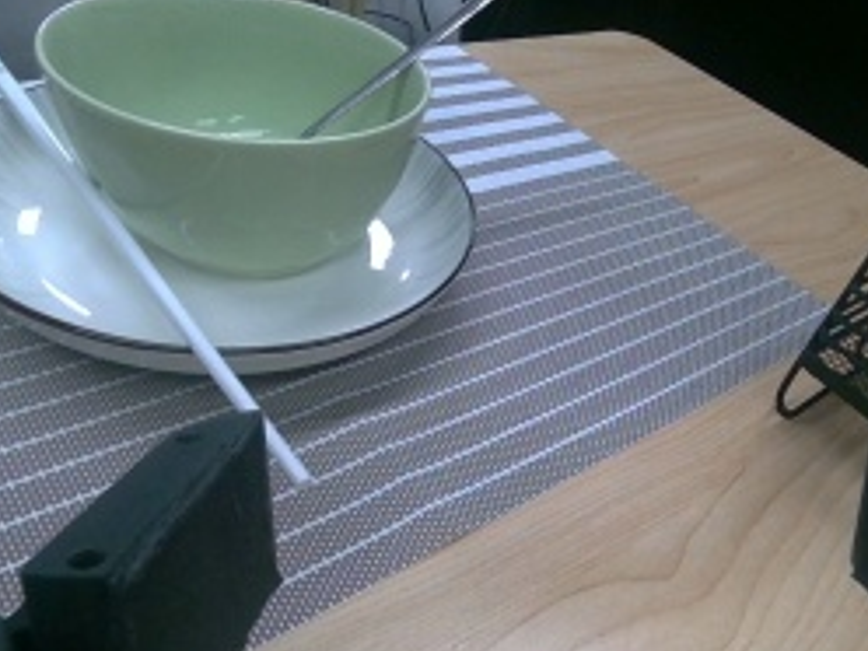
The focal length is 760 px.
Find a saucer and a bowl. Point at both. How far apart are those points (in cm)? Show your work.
Saucer: pixel (12, 225), depth ≈ 25.9 cm
Bowl: pixel (190, 71), depth ≈ 28.3 cm
Difference across the image ≈ 8.2 cm
Depth difference = 28.3 − 25.9 = 2.4 cm
Straight-line distance = √(difference across the image² + depth difference²) = √(8.2² + 2.4²) = 8.5 cm
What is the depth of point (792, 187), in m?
0.431
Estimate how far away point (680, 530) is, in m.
0.239
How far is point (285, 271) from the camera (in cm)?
26.2
